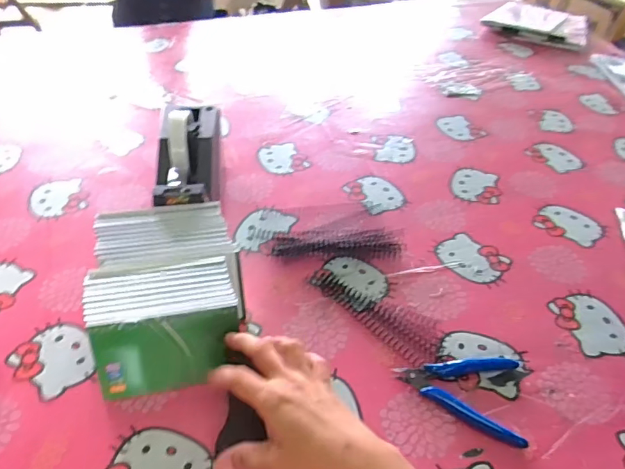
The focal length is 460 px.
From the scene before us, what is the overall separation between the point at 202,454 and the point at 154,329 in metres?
0.11

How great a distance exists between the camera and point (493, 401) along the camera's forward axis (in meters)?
0.45

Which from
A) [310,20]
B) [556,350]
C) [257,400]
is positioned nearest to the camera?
[257,400]

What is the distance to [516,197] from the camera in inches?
26.36

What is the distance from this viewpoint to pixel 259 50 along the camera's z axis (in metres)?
0.98

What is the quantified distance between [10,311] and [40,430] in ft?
0.48

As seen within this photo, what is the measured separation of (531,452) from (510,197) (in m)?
0.36

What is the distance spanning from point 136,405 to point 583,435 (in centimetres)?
40.9

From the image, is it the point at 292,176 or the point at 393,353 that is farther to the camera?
the point at 292,176

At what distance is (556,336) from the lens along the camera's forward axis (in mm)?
506

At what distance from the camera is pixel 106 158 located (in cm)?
67.7

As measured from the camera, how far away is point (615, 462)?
0.41 metres

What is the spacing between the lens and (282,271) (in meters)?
0.55

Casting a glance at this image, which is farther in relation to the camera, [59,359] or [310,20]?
[310,20]

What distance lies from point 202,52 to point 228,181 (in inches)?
17.12

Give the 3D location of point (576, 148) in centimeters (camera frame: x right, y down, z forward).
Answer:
(43.1, -14.0, 77.5)

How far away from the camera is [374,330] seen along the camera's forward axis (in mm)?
489

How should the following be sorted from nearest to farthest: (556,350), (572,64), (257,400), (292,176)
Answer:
(257,400)
(556,350)
(292,176)
(572,64)

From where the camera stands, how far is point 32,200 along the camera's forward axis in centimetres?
60.3

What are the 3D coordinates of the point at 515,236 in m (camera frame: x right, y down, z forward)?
(0.266, 0.002, 0.617)

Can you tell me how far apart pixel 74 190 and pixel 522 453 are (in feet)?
2.00

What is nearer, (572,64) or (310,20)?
(572,64)

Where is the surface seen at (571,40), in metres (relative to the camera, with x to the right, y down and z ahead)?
(0.585, -0.440, 1.070)
